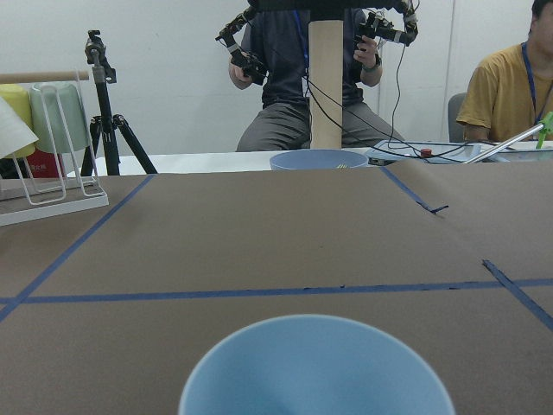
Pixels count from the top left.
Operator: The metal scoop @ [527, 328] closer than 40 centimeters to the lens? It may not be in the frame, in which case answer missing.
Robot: missing
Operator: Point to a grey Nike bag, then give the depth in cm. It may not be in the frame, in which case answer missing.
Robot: missing
